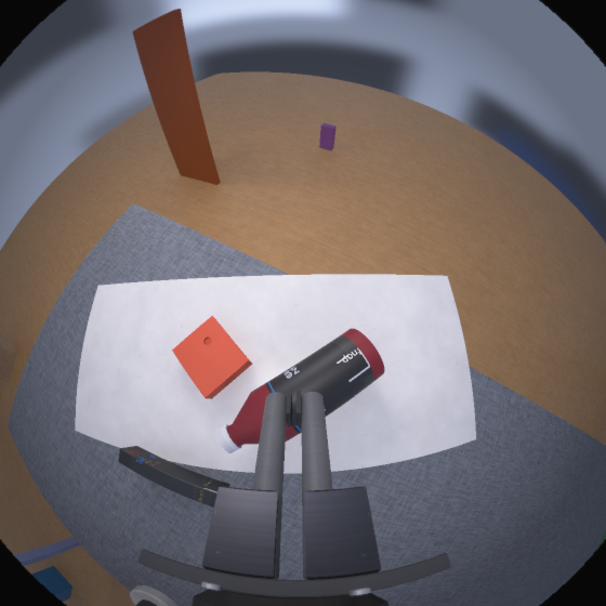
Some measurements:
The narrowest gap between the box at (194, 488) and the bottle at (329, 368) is 0.051 meters.
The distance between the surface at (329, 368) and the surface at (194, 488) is 0.203 meters.
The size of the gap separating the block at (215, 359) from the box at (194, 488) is 0.103 meters.
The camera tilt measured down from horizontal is 66°.
